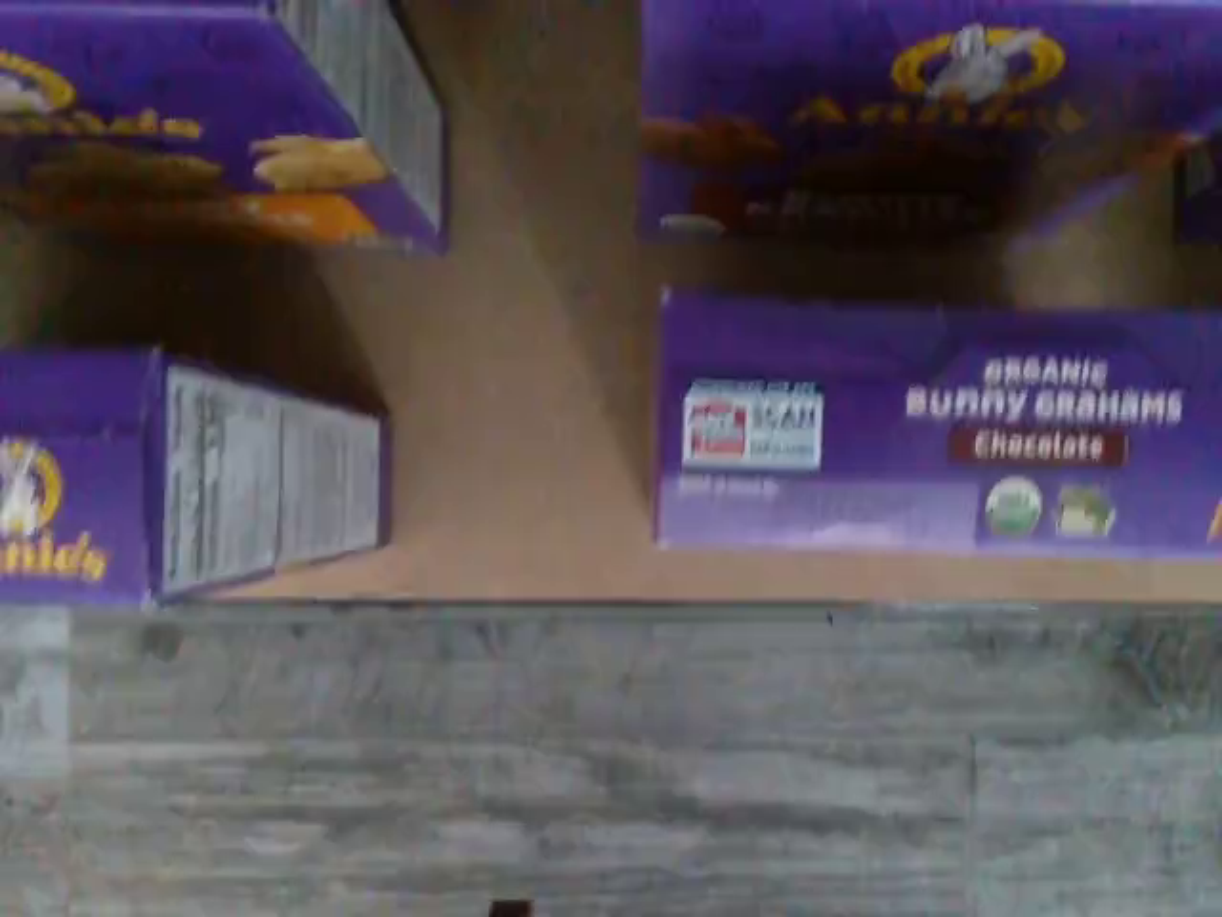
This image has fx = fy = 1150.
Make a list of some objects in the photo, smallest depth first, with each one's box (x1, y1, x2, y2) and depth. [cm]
purple snack box: [657, 292, 1222, 558], 20.5 cm
purple snack box: [0, 352, 390, 606], 20.9 cm
purple snack box: [0, 0, 447, 252], 26.7 cm
purple snack box: [638, 0, 1222, 245], 27.2 cm

